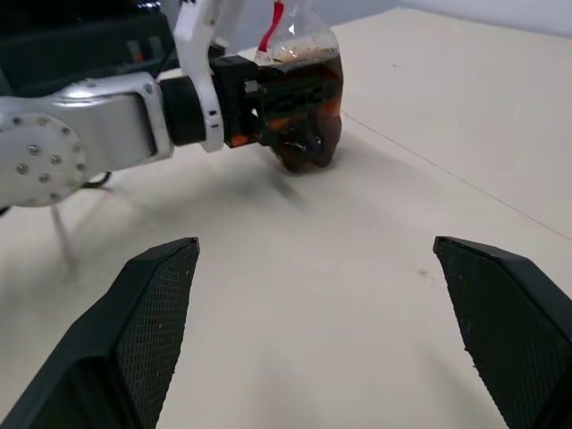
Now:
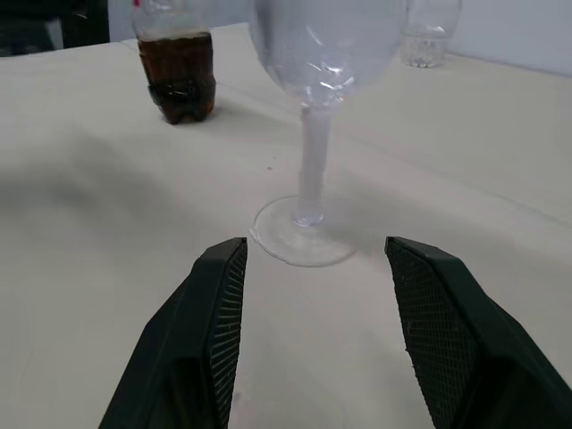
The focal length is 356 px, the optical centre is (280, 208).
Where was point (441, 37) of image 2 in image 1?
out of view
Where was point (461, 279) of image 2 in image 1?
on the gripper
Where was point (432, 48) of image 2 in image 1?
out of view
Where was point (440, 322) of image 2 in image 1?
on the gripper
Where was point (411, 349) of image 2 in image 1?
on the gripper
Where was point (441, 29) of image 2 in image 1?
out of view
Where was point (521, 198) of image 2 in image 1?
out of view
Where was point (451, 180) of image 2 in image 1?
out of view
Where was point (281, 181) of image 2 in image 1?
hidden
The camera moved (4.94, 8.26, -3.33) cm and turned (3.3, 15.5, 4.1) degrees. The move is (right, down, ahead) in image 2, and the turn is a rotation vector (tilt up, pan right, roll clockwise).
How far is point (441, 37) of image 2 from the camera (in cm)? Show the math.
Same point in image 1: out of view, so can't triangulate
Depth ≈ 54.7 cm
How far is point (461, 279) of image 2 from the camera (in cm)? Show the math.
Same point in image 1: it moves with the camera, so can't triangulate
Depth ≈ 7.1 cm
